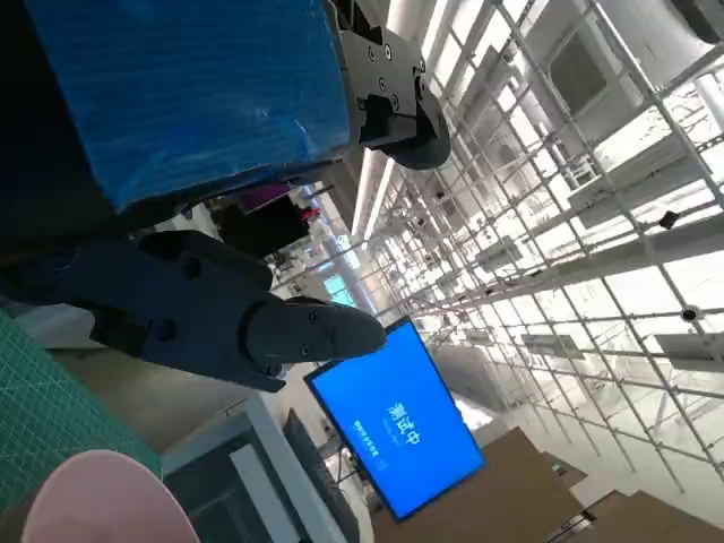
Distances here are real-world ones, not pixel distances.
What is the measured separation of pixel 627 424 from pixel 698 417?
909mm

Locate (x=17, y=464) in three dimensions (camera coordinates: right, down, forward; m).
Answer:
(-0.278, 0.154, 0.356)

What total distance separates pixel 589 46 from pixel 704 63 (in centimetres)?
74.9

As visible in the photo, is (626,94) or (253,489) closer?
(253,489)

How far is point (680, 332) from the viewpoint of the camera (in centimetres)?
328.9

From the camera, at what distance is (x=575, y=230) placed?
3.682m

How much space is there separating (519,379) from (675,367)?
2.521m

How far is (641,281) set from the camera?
3.424 metres

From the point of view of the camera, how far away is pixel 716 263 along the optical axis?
108.94 inches

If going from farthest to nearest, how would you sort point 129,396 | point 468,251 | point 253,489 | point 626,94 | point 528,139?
1. point 468,251
2. point 528,139
3. point 626,94
4. point 129,396
5. point 253,489

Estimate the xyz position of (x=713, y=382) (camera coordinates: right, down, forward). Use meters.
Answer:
(2.578, 0.793, 3.210)

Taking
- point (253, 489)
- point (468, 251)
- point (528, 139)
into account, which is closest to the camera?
point (253, 489)

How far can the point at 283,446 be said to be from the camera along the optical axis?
1.050 m

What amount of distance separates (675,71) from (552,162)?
4.263ft

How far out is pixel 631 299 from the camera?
3.609m

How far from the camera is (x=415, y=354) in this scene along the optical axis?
1.220 metres

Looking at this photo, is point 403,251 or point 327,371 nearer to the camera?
point 327,371

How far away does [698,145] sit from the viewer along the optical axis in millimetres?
2482

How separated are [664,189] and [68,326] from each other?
3204mm

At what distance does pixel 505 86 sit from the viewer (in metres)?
3.687

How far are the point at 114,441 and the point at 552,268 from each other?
4.295m

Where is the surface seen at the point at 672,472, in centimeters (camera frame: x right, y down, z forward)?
(255.8, 162.3, 360.0)
